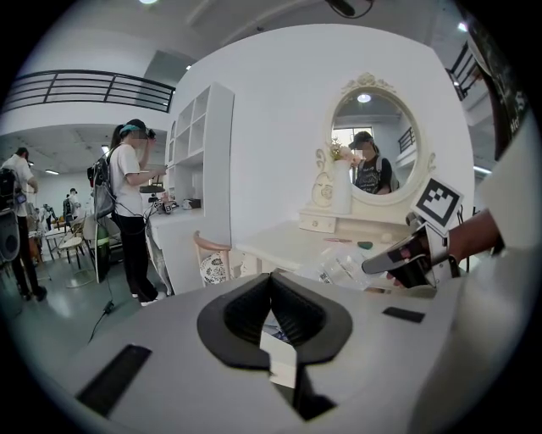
Measured from the camera, the closer of the surface at (318, 216) and the surface at (207, 193) is the surface at (318, 216).
Along the camera's viewing axis, the surface at (372, 165) is 508 millimeters out.
The range from the camera to the surface at (198, 264) is 877 millimeters.
The range from the camera to the surface at (217, 223) is 1010 millimeters.
The camera is separated from the surface at (347, 131) by 541 millimeters.
The distance between the lens and the surface at (156, 196) is 1555 millimeters.
Going straight from the surface at (372, 165) to the surface at (318, 216) covers 383 millimeters.
The distance from the surface at (156, 196) to the surface at (347, 131) is 2365 millimeters.
